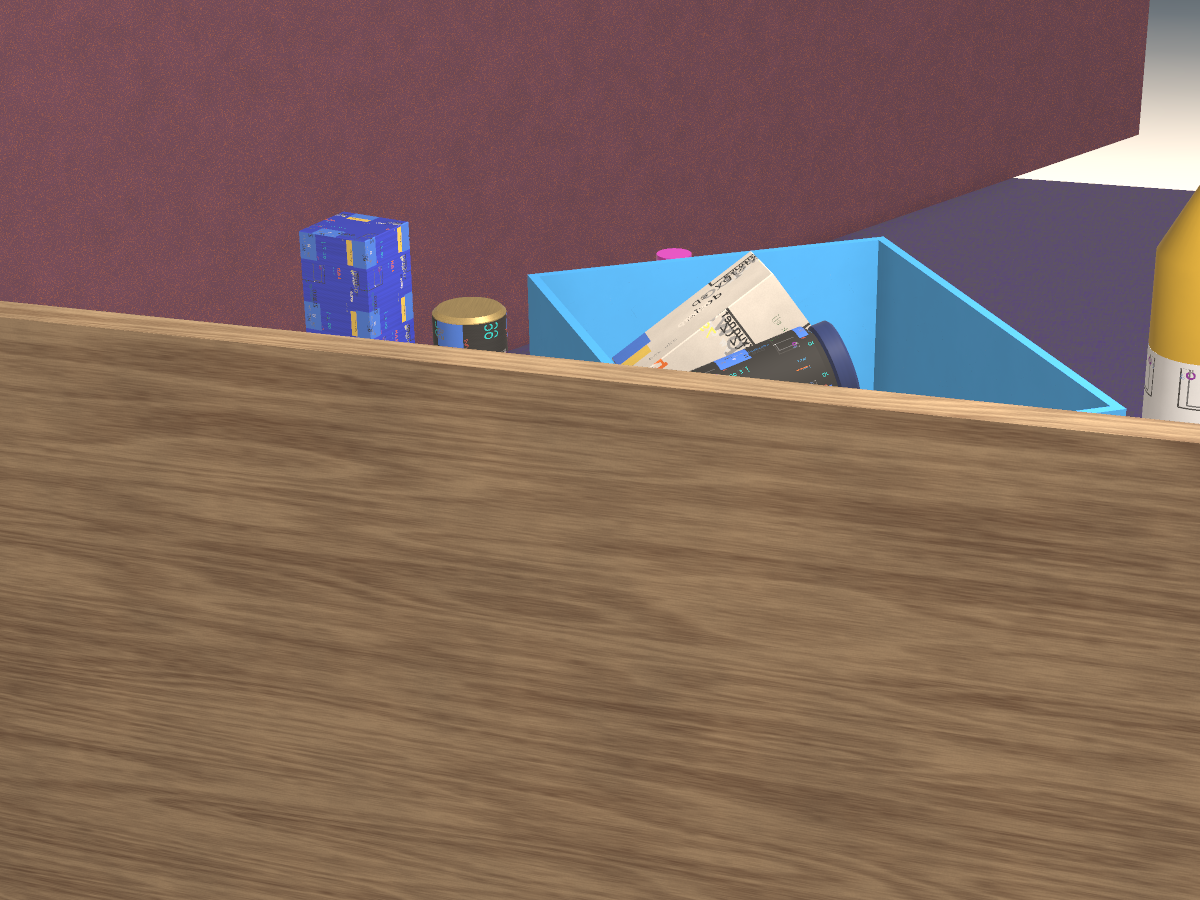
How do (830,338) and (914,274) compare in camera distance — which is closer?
(830,338)

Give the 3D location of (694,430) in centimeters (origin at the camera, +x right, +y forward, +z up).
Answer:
(3.9, 89.2, 0.8)

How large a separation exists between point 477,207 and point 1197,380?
122.36 inches

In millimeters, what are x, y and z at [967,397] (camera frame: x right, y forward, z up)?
(277, 1635, 40)

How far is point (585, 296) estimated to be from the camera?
170.8 cm

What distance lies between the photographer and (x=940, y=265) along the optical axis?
210.77 inches

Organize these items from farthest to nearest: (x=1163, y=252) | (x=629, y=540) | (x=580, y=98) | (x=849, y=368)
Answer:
(x=580, y=98) > (x=1163, y=252) > (x=849, y=368) > (x=629, y=540)

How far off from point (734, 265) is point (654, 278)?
11.7 cm

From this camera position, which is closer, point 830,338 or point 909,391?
point 830,338

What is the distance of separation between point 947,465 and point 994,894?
0.198 m

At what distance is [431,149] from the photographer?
178.14 inches

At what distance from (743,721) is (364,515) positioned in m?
0.189

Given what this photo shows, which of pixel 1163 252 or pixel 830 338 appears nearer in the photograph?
pixel 830 338

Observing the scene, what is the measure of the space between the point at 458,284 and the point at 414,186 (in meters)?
0.264

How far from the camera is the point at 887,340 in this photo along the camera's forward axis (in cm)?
177.1

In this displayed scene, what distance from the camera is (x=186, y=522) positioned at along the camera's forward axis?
993mm

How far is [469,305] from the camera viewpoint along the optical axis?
6.333 ft

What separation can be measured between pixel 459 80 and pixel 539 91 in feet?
0.770

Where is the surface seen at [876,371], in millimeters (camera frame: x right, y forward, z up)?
(229, 1802, 65)

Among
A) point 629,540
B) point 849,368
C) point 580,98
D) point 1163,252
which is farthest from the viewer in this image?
point 580,98

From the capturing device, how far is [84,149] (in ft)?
12.922

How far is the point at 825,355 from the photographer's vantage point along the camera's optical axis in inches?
59.61

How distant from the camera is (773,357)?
1.513 metres
